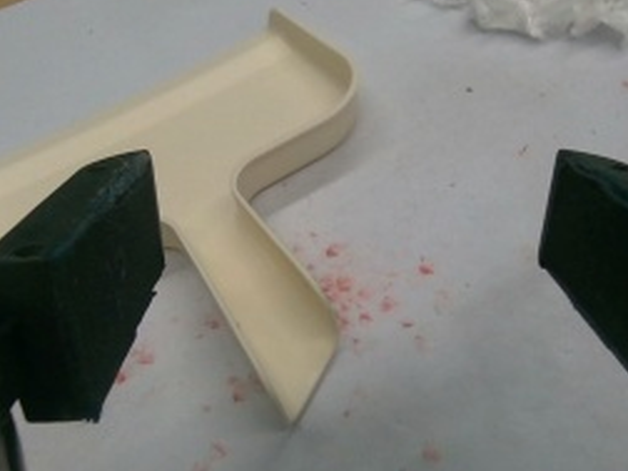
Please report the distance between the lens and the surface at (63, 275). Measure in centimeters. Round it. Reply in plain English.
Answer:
The distance between the lens and the surface at (63, 275) is 7 cm.
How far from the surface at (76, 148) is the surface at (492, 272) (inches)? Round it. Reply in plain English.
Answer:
The surface at (76, 148) lies at a distance from the surface at (492, 272) of about 8 in.
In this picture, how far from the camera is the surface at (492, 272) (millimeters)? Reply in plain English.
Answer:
The surface at (492, 272) appears at a camera distance of 173 mm.
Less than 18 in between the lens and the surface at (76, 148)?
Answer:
Yep.
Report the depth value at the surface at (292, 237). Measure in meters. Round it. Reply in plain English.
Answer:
The surface at (292, 237) appears at a camera distance of 0.20 m.
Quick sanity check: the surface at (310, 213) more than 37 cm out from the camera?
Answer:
Nope.
